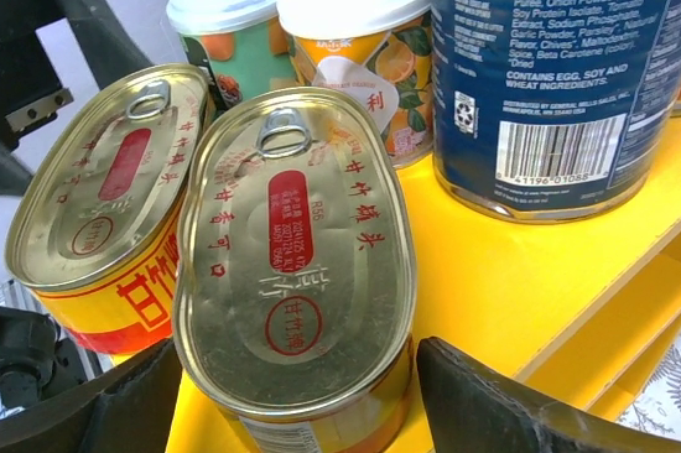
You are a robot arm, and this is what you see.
Aligning the TCP with the blue can requires a shift to the right.
The range from the camera to the lid seen at (x=107, y=186) is 0.188 m.
To line the gripper up with the lid seen at (x=107, y=186), it needs to move 0.076 m left.
